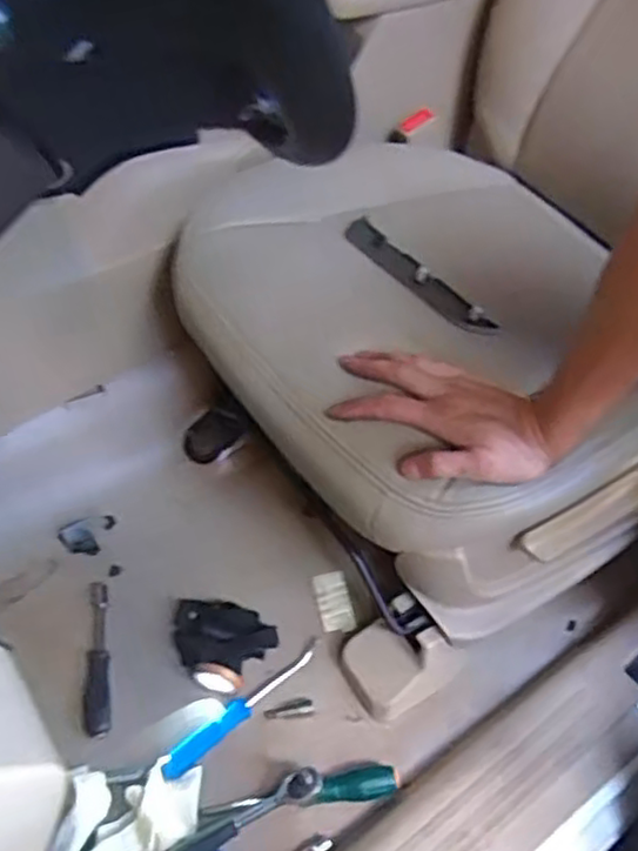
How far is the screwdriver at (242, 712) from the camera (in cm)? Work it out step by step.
Edge pixels: (162, 774), (314, 652)
Real span across the line of sight ≈ 20.0 cm
Span in pixels = √((314 - 162)² + (774 - 652)²) = 195 px
Focal length ≈ 770 px
Depth = focal length × real span / span in pixels = 770 × 20.0 / 195 = 79.0 cm
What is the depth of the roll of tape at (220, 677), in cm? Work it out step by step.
Edge pixels: (194, 669), (240, 687)
Real span across the line of sight ≈ 5.1 cm
Span in pixels = √((240 - 194)² + (687 - 669)²) = 49 px
Depth = focal length × real span / span in pixels = 770 × 5.1 / 49 = 80.1 cm
